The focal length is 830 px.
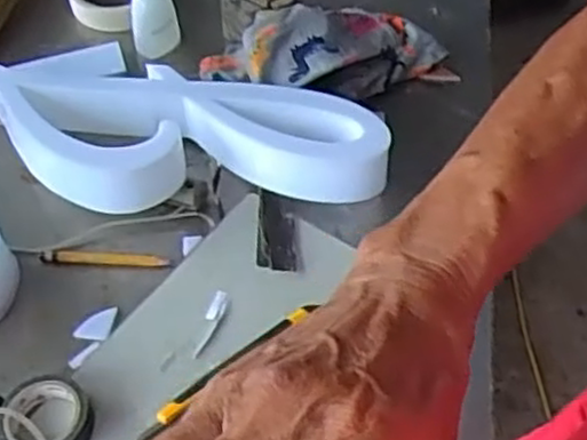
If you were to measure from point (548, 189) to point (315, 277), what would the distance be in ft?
0.964

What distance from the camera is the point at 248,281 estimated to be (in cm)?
60.6

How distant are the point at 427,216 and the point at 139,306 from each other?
32.4 centimetres

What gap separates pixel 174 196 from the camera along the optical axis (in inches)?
25.38

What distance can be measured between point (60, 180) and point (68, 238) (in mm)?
49

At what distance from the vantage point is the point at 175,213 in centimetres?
64.8

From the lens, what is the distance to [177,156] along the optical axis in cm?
62.7

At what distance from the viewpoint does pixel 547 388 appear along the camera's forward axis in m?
1.376

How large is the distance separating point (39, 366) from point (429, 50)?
42.1 centimetres

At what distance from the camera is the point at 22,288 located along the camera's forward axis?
2.025 ft

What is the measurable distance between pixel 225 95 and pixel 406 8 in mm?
255

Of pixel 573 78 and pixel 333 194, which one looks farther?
pixel 333 194

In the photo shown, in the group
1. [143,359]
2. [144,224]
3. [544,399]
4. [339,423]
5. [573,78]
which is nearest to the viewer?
[339,423]

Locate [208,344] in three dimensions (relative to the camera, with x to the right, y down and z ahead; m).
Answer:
(-0.058, 0.086, 0.576)

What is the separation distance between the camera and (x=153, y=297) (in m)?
0.604

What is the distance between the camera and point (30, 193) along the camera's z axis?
669mm

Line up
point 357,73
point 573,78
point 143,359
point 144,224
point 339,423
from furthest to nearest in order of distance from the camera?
point 357,73 → point 144,224 → point 143,359 → point 573,78 → point 339,423

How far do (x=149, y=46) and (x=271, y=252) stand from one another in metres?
0.261

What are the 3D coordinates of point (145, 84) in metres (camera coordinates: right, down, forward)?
(-0.120, -0.111, 0.679)

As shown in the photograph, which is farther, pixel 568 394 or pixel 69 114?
pixel 568 394

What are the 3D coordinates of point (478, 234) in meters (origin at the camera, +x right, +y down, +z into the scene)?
(0.070, 0.006, 0.312)

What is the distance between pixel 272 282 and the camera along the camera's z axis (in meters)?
0.606

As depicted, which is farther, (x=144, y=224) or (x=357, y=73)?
(x=357, y=73)
